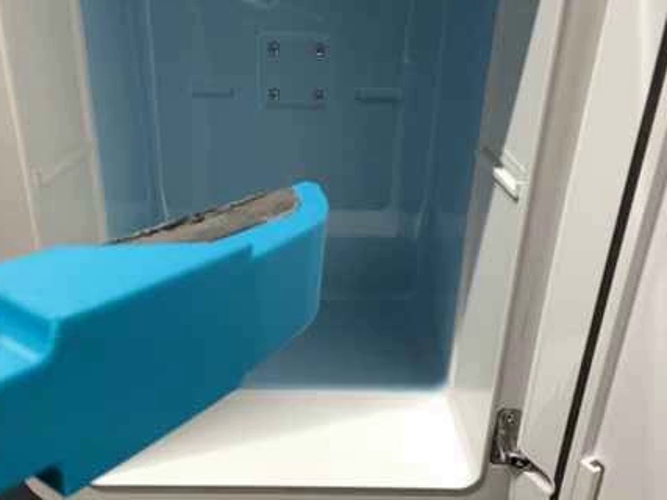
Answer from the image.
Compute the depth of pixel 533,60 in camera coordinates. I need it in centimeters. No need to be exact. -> Approximately 28 centimeters
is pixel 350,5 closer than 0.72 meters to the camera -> Yes
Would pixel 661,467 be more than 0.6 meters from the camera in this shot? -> No
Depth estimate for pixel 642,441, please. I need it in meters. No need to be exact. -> Approximately 0.26 meters
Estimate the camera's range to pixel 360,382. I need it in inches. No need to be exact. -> Approximately 17 inches
